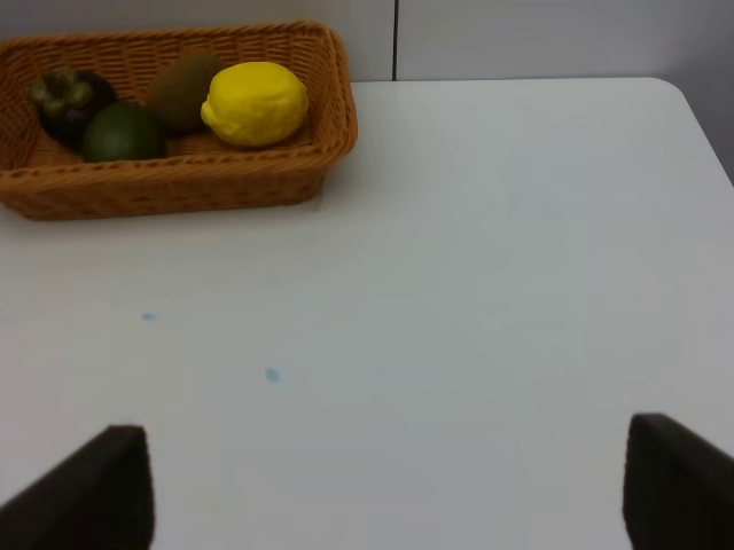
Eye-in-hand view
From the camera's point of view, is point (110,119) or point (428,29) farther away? point (428,29)
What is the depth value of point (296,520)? 0.380 m
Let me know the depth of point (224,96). 0.538 m
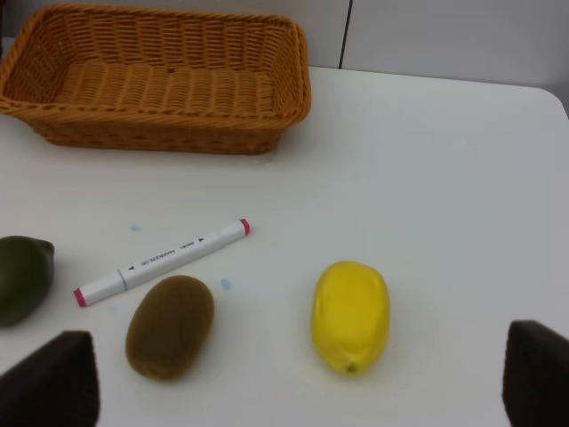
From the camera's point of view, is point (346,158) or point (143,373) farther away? point (346,158)
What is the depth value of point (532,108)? 0.650 m
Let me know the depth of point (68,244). 0.456 m
